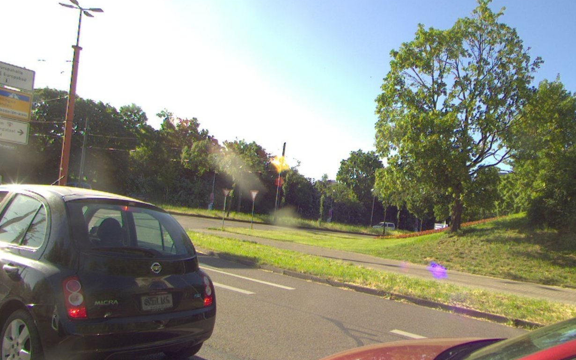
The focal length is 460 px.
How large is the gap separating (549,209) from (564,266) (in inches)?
203

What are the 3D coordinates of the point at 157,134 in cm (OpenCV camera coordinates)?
(-2049, -669, 7720)

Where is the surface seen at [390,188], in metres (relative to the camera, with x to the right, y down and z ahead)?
(5.99, 0.48, 26.46)

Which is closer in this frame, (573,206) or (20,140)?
(573,206)

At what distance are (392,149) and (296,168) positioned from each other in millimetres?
38962

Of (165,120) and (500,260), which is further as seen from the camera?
(165,120)

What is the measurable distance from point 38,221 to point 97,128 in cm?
6822

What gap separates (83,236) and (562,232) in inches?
816

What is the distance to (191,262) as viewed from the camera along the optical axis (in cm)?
442

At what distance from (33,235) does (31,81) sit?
21.0m

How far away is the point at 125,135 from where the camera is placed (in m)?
68.8

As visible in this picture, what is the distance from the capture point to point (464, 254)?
65.1 ft

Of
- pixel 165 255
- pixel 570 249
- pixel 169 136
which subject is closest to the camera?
pixel 165 255

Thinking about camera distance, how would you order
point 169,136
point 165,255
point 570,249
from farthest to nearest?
1. point 169,136
2. point 570,249
3. point 165,255

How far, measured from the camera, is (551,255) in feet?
56.8

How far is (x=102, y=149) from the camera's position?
218ft

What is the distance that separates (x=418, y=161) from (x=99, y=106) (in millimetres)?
59397

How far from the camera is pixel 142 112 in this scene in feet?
256

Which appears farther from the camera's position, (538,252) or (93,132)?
(93,132)

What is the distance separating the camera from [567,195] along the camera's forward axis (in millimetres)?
19602

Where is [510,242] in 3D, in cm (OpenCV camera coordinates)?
(999, 266, 1965)

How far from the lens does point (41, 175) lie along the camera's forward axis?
6808cm

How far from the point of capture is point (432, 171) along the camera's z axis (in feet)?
67.5
